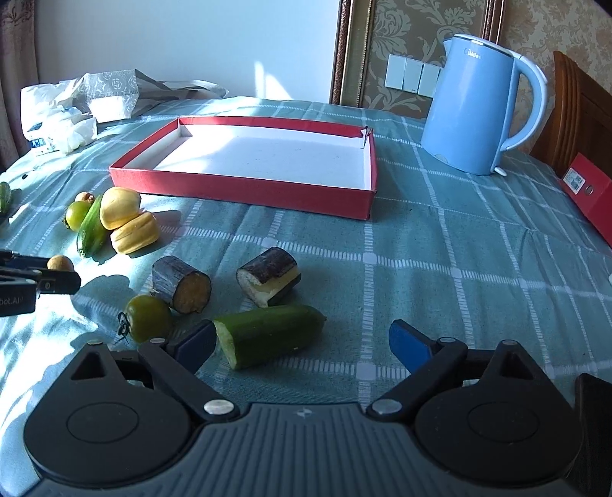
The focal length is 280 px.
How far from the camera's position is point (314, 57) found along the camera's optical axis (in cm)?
63.5

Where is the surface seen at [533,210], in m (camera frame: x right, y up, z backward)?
(0.374, 0.072, -0.351)

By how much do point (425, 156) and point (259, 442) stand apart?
1.568 ft

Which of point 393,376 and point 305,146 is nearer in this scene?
point 393,376

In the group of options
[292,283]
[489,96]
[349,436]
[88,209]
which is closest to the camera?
[349,436]

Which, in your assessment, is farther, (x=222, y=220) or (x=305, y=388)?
(x=222, y=220)

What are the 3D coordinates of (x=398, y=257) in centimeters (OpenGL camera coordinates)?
(8.6, -0.2, -25.2)

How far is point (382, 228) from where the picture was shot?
0.280 m

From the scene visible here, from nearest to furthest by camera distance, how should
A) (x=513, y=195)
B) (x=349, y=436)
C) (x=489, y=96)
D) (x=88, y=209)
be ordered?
(x=349, y=436) → (x=88, y=209) → (x=489, y=96) → (x=513, y=195)

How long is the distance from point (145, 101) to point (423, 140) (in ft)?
1.984

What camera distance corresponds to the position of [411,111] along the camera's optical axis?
2.075 ft

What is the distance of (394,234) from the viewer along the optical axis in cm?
27.5

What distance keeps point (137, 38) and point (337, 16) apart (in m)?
0.621

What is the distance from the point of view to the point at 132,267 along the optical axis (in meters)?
0.222

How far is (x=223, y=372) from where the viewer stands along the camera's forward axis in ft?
0.541

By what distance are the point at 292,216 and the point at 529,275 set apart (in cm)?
27.2

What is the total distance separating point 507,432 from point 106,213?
0.955ft

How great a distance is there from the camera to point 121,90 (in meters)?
0.462

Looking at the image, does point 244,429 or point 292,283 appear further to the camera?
point 292,283

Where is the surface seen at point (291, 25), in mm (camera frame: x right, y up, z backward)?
(-32, 601, -575)

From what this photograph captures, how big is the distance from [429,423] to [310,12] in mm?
817

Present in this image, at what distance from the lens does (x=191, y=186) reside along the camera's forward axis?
279mm

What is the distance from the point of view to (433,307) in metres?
0.213
